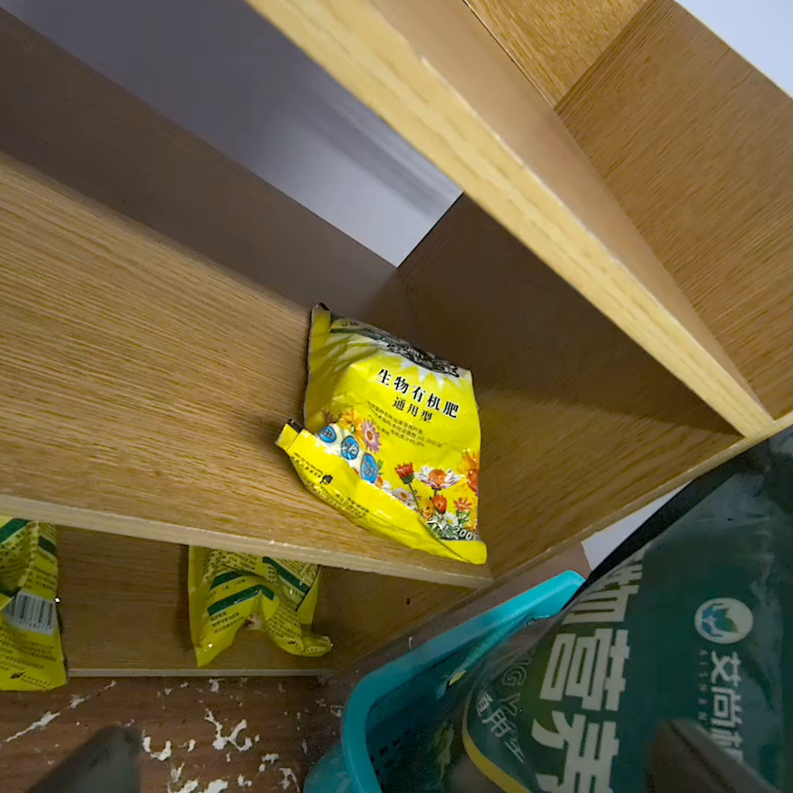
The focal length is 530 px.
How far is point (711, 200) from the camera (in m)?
0.27
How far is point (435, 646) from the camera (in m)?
0.34
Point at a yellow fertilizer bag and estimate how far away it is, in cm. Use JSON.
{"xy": [386, 451], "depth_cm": 24.5}
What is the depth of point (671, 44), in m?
0.31
